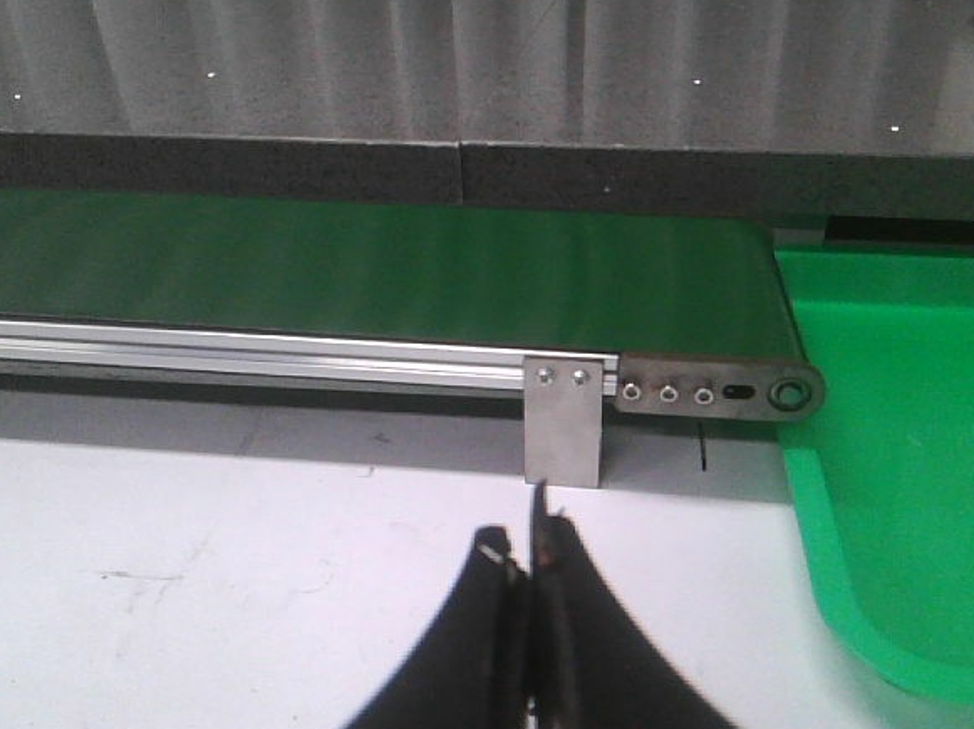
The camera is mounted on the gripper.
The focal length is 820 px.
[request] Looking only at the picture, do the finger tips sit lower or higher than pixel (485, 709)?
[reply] In the picture, the finger tips appear higher than pixel (485, 709).
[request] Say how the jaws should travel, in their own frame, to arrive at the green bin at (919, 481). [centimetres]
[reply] Go 17.9 cm right, 11.2 cm down and 23.4 cm forward.
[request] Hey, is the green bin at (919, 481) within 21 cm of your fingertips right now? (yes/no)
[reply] no
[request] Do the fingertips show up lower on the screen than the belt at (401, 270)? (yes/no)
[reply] Yes.
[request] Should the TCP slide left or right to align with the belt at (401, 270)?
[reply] I'd say left.
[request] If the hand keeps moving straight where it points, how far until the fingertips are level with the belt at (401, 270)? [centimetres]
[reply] Around 29.2 cm forward.
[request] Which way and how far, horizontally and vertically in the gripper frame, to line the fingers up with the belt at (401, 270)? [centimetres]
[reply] The sideways and vertical offset from the gripper's axis to the belt at (401, 270) is 5.9 cm left and 2.9 cm down.
